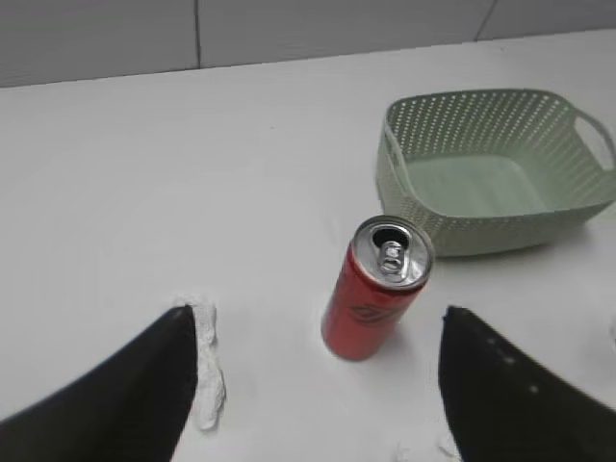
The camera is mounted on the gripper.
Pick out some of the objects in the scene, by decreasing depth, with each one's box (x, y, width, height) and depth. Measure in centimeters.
1. green plastic basket: [376, 89, 240, 167], 53.7 cm
2. red soda can: [321, 216, 113, 144], 29.2 cm

